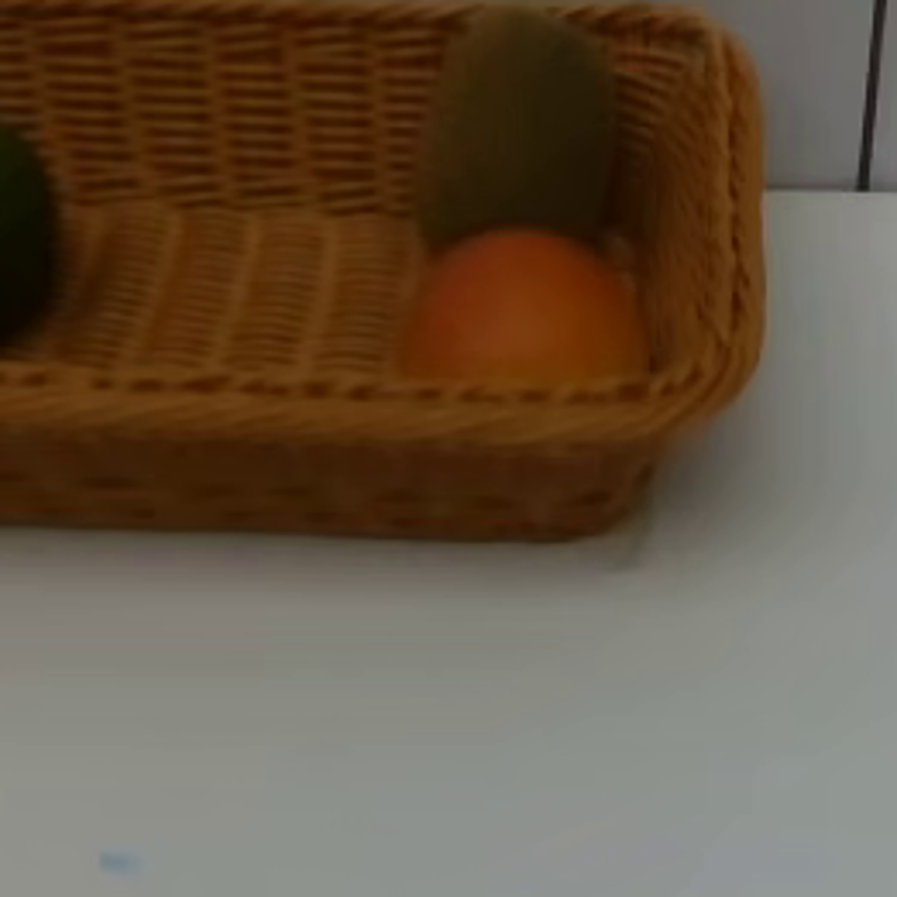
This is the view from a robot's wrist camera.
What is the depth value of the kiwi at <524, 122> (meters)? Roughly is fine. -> 0.60
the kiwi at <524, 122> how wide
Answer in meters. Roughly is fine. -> 0.05
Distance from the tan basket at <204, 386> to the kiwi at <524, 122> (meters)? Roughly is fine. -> 0.14
